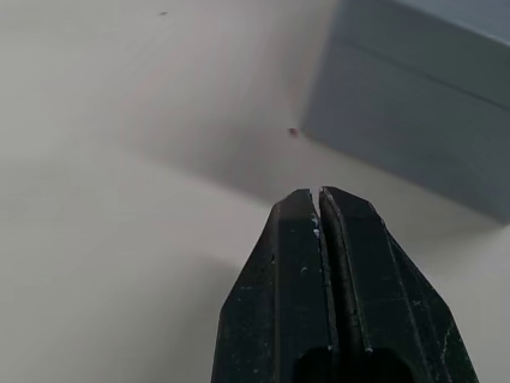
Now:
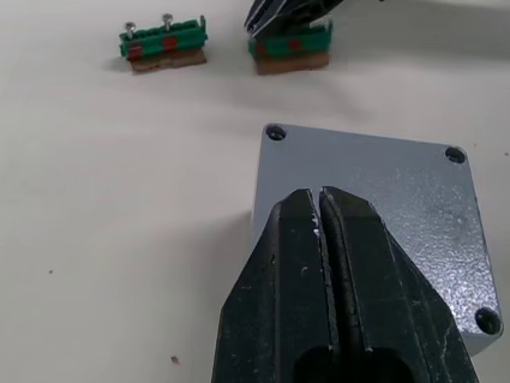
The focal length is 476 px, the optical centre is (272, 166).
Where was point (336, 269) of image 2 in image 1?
on the gripper
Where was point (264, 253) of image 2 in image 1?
on the gripper
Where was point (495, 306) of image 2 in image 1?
out of view
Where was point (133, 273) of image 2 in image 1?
[257, 36]
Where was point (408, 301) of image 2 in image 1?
on the gripper
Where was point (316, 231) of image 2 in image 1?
on the gripper
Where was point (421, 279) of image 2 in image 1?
on the gripper
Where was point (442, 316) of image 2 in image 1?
on the gripper
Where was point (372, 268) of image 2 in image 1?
on the gripper
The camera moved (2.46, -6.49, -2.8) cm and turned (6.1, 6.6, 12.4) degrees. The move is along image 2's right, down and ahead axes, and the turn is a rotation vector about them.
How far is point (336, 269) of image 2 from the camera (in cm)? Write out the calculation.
Same point in image 1: it moves with the camera, so can't triangulate
Depth by eye ≈ 7.0 cm
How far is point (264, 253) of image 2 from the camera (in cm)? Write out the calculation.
Same point in image 1: it moves with the camera, so can't triangulate
Depth by eye ≈ 7.2 cm
